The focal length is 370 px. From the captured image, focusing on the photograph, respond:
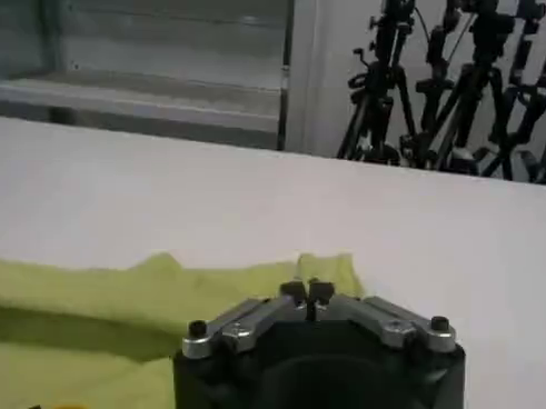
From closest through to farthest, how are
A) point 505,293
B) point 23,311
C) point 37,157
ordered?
point 23,311 → point 505,293 → point 37,157

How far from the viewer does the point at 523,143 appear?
3.760 ft

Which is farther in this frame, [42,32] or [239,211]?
[42,32]

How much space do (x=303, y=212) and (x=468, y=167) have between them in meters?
0.918

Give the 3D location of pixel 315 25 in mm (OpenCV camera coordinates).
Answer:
(150, -634, 1302)

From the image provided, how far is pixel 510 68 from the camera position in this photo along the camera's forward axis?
42.34 inches

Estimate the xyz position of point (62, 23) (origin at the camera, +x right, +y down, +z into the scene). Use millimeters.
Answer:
(-746, -642, 1364)

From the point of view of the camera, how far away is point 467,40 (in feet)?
3.593

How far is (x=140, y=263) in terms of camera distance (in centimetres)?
28.4

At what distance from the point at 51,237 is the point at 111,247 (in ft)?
0.179

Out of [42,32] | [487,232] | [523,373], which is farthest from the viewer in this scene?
[42,32]

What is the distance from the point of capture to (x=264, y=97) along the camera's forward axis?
120.8cm

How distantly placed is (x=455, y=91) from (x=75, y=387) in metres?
1.090

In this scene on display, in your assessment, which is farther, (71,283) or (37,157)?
(37,157)

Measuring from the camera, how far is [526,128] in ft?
3.661

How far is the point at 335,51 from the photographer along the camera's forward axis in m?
1.358

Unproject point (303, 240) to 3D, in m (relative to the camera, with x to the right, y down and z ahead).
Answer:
(0.027, 0.033, 0.331)

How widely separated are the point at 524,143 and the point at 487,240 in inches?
40.50

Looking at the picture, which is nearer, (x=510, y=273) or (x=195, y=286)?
(x=195, y=286)

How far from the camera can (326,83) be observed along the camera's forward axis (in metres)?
1.396

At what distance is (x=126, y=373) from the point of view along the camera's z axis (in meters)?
0.198

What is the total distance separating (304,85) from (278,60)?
0.125 m

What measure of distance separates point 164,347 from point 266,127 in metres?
0.807
